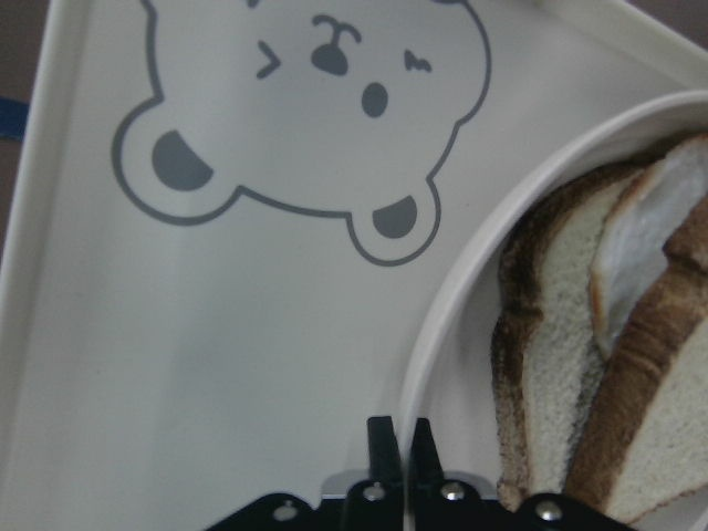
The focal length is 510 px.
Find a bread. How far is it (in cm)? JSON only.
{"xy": [547, 364], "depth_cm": 16.6}
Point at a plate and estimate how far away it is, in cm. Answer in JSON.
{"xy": [448, 376], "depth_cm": 17.1}
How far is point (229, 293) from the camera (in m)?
0.156
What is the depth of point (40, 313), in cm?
13.5
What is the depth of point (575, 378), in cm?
16.9
